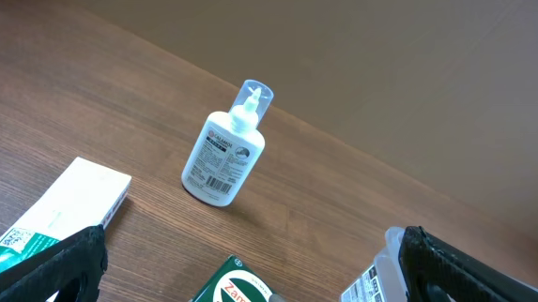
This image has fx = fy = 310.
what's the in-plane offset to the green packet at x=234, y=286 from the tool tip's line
left by 1.6 cm, down by 14.0 cm
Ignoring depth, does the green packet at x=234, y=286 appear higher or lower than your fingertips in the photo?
lower
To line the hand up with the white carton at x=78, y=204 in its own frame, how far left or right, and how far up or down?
left by 13.6 cm, down by 8.0 cm
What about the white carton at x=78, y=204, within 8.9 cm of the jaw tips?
no
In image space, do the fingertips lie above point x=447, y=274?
yes
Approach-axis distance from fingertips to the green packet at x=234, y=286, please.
approximately 9.0 cm
